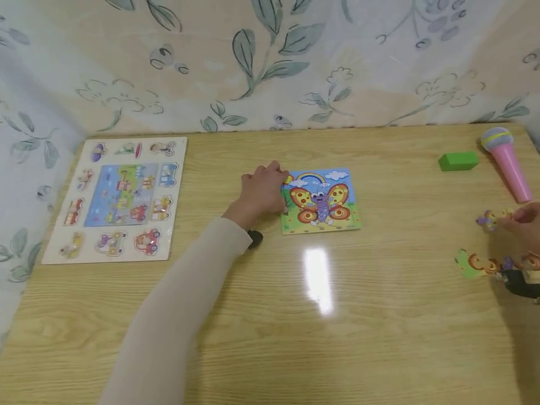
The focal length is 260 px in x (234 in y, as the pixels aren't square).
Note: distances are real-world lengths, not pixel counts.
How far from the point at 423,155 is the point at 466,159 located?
0.080m

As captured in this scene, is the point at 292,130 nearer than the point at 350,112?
No

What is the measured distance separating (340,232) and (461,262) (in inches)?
8.54

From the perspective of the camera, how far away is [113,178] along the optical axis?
571 millimetres

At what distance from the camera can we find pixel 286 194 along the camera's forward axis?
524 mm

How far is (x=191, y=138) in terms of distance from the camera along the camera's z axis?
612mm

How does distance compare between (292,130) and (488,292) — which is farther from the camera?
(292,130)

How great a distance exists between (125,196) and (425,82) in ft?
2.029

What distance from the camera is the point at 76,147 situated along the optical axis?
2.036 feet

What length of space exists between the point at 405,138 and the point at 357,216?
0.814 ft

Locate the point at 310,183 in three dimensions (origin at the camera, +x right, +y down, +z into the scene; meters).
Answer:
(0.084, -0.043, 0.529)

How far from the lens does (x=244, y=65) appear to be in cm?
43.0

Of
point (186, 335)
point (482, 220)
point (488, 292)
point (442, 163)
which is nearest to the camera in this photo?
point (186, 335)

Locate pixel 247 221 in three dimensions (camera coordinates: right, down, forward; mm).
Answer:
(-33, 32, 404)

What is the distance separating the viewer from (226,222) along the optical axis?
36.9 centimetres

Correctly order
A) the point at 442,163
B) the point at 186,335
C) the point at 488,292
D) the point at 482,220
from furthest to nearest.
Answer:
1. the point at 442,163
2. the point at 482,220
3. the point at 488,292
4. the point at 186,335

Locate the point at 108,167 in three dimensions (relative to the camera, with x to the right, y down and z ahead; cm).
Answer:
(-33.8, -8.2, 58.5)

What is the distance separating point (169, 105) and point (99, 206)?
257mm

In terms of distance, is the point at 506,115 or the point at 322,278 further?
the point at 506,115

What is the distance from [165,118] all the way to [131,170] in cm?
14.0

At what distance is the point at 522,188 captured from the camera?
47.8 centimetres

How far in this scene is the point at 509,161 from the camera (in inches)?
19.39

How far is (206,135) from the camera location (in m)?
0.612
